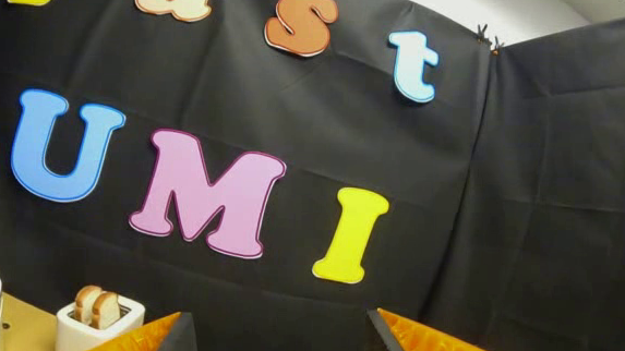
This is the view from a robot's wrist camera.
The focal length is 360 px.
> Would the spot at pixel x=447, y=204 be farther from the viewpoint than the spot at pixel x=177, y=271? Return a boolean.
true
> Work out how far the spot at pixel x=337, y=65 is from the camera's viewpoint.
approximately 1.037 metres
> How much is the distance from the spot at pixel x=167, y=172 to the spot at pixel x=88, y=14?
approximately 0.585 metres
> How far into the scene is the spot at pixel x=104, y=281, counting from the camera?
approximately 0.781 metres
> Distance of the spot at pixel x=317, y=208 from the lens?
approximately 0.953 metres
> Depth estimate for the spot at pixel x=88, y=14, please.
approximately 0.752 metres
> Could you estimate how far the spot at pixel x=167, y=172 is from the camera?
approximately 0.849 metres
